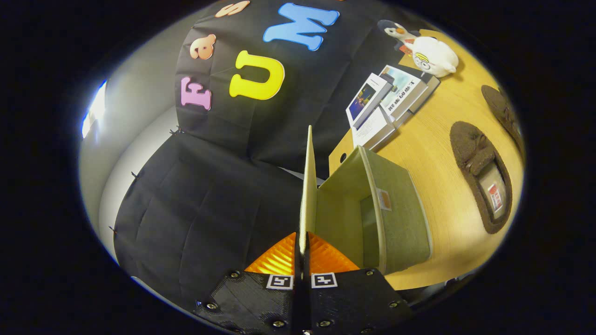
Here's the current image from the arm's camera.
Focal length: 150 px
[INFO] point (x=249, y=257) depth: 0.639 m
[INFO] the green storage box at (x=396, y=218) depth (from camera): 0.187 m
[INFO] point (x=351, y=218) observed depth: 0.402 m
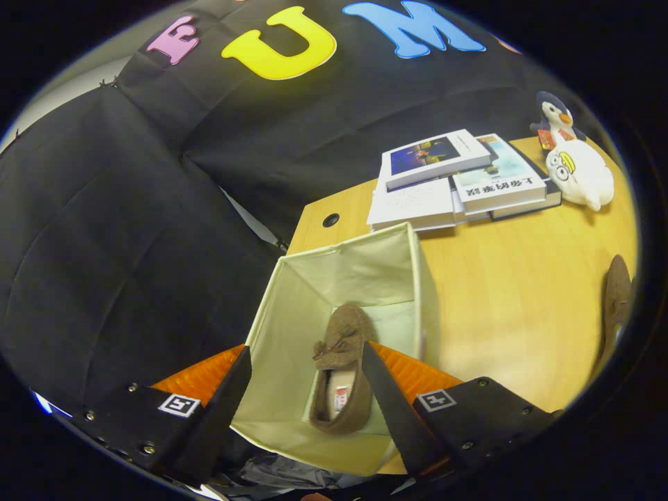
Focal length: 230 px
[INFO] point (x=287, y=279) depth: 0.308 m
[INFO] the cream fabric storage box at (x=307, y=293) depth (from camera): 0.341 m
[INFO] point (x=124, y=301) observed depth: 0.440 m
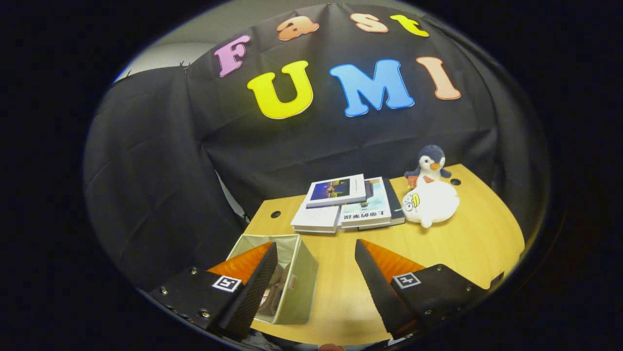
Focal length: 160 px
[INFO] the grey-and-white plush penguin at (x=430, y=165) depth: 0.449 m
[INFO] the white round plush toy at (x=430, y=204) depth (from camera): 0.388 m
[INFO] point (x=360, y=197) observed depth: 0.542 m
